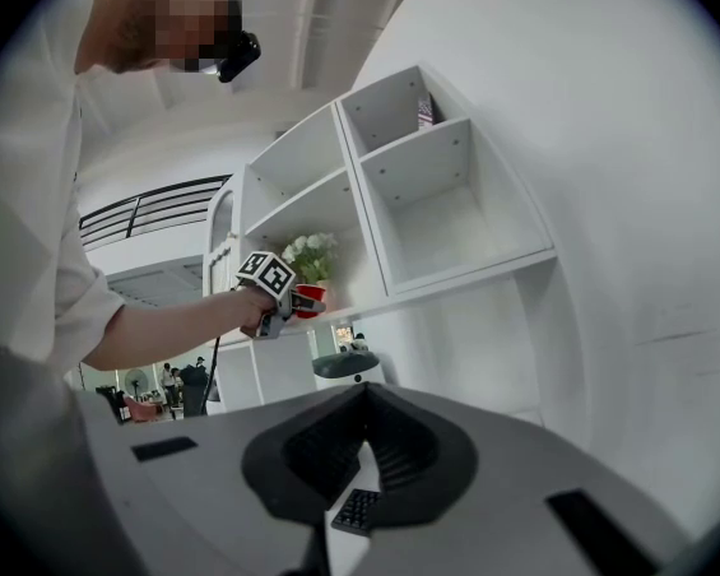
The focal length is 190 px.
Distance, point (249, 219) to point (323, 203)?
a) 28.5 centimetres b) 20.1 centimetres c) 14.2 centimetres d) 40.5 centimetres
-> a
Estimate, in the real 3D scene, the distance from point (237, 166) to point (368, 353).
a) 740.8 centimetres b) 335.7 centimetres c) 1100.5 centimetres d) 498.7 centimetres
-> b
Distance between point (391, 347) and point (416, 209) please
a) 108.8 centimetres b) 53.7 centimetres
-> a
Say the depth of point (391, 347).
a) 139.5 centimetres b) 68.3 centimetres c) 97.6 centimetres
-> a
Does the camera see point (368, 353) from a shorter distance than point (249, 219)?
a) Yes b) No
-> b
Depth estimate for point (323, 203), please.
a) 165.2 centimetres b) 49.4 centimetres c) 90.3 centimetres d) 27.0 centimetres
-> b
